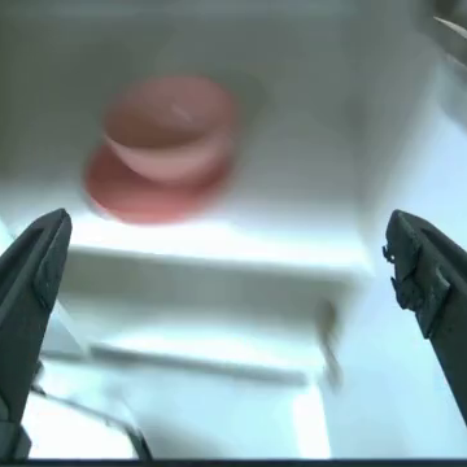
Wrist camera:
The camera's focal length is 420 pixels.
What's the small pink dish at pixel x=171, y=118's width?
Answer: 13.5 cm
